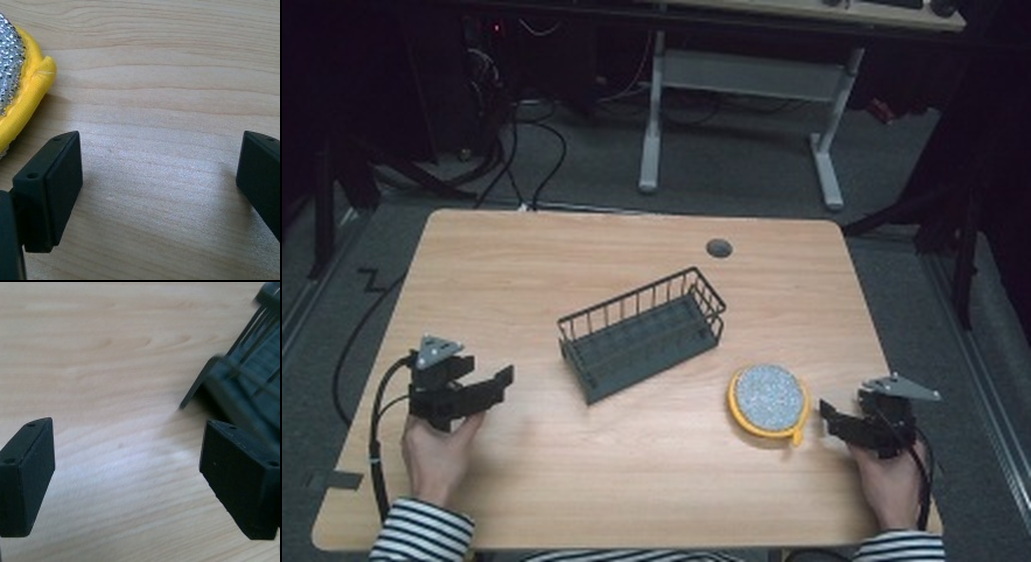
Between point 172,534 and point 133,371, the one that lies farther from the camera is point 133,371.
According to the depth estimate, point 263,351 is 26.0cm from the camera.
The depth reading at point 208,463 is 9.8cm.
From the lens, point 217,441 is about 9.2cm away.
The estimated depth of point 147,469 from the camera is 18.1cm.
